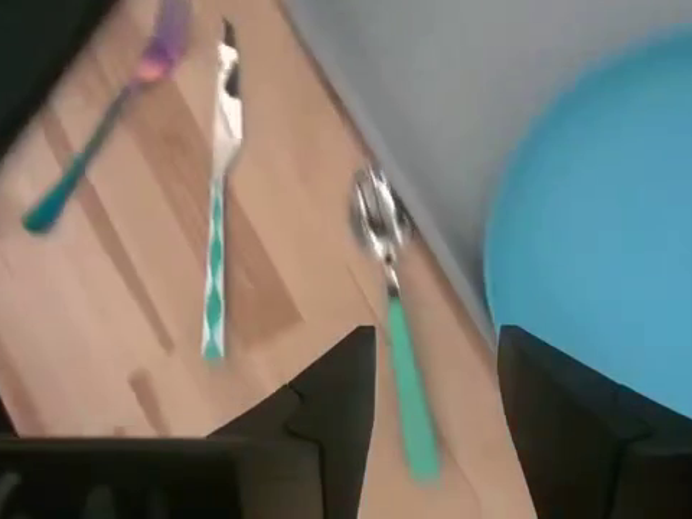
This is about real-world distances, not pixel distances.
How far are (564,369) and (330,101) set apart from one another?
0.268m

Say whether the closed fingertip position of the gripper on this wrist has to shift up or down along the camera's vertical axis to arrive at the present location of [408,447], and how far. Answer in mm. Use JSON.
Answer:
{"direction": "down", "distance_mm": 97}

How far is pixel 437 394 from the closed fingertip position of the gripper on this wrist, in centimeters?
19.8

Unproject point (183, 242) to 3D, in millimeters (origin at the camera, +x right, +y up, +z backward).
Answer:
(-110, 11, -334)

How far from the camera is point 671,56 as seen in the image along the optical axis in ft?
0.799

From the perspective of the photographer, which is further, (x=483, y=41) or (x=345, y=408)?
(x=483, y=41)

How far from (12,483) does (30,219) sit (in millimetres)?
383

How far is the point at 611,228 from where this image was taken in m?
0.271

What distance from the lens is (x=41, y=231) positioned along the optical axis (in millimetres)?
360

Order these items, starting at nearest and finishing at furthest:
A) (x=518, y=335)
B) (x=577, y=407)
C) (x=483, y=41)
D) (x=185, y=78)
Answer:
(x=577, y=407)
(x=518, y=335)
(x=483, y=41)
(x=185, y=78)

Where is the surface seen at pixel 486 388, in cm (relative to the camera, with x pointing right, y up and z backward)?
(8.8, -8.0, -28.4)

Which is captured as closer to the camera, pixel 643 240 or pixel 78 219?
pixel 643 240

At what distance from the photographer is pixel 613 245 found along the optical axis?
10.64 inches

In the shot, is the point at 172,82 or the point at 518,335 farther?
the point at 172,82

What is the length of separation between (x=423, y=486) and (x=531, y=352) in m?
0.242

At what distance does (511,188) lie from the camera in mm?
256

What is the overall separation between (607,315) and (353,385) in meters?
0.248

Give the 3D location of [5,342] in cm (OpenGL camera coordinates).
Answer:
(-24.7, -6.1, -36.6)

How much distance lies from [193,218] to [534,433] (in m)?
0.292

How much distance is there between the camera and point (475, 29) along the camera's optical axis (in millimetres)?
290

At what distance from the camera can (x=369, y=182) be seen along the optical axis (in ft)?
0.986

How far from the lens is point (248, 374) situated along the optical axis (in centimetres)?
32.1

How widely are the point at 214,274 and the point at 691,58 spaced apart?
31.6cm

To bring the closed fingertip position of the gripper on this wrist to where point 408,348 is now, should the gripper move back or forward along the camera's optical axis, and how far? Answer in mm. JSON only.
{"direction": "forward", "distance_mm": 183}

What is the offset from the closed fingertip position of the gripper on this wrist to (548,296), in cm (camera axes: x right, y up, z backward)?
(10.1, -0.3, -16.5)

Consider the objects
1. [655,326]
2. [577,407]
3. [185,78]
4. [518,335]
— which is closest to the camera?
[577,407]

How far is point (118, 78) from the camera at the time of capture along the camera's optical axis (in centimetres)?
34.9
